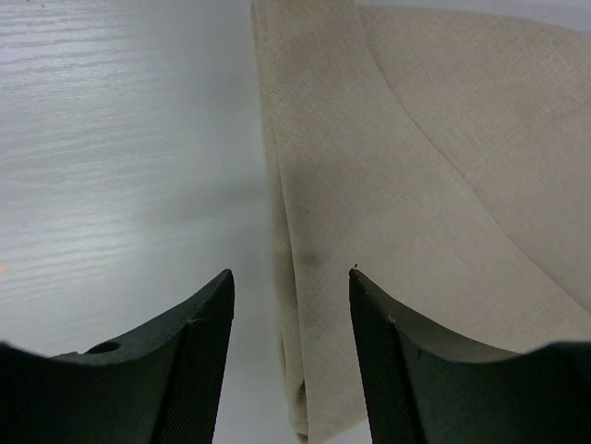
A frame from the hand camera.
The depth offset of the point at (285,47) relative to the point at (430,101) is -26 millimeters.
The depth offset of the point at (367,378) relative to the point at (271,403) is -109 millimeters.
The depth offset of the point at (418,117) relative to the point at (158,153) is 31 millimeters.
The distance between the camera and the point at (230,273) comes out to 143 millimeters.
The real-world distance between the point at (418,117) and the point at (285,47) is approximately 80 millimeters.
